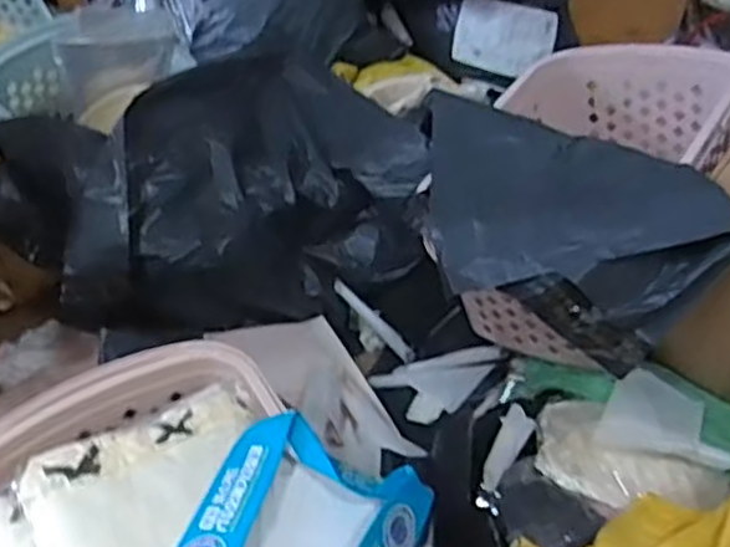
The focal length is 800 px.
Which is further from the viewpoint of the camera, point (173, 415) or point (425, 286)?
point (425, 286)

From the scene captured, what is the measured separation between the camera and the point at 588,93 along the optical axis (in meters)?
1.185

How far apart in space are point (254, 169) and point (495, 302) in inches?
13.98

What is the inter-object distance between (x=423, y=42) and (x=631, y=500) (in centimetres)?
78.1

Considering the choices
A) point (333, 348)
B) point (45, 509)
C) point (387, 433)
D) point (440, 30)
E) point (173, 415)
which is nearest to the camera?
point (45, 509)

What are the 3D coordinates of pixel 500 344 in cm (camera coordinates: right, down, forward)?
(17.6, 9.3, 106.1)

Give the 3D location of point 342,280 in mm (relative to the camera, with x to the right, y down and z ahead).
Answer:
(-31, 9, 1114)

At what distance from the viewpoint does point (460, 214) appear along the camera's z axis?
94.2 centimetres

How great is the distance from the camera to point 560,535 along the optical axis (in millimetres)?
763

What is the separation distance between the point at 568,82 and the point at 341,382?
55.8 cm

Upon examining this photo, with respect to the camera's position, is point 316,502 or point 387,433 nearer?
point 316,502

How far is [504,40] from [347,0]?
10.32 inches

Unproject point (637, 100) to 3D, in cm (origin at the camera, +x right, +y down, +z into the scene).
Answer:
(37.8, -24.1, 114.1)

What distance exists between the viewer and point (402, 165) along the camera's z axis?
41.90 inches

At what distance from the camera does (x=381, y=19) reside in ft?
4.514

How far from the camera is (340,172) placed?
1080mm

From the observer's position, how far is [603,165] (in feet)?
3.012

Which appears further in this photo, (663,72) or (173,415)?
(663,72)

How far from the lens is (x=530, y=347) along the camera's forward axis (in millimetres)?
1025

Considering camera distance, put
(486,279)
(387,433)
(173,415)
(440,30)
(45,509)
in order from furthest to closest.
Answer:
(440,30), (387,433), (486,279), (173,415), (45,509)

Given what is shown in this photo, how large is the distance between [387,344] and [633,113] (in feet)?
1.559

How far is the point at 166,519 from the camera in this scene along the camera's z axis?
0.630 metres

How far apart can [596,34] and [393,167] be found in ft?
2.589
